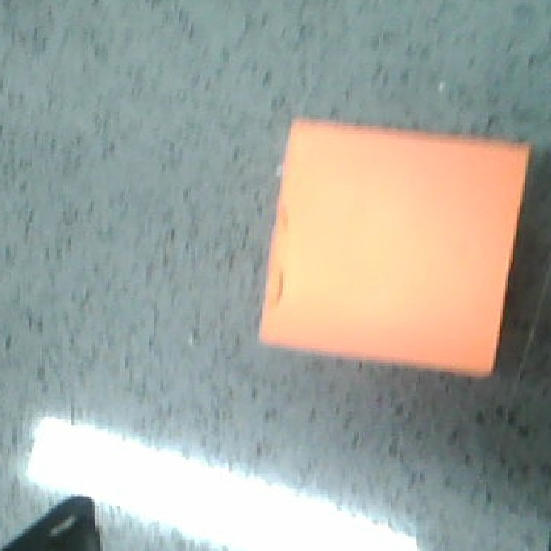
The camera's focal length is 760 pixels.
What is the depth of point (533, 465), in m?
0.244
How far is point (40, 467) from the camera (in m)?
0.266
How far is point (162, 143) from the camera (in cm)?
26.5
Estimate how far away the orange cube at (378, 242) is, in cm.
19.5
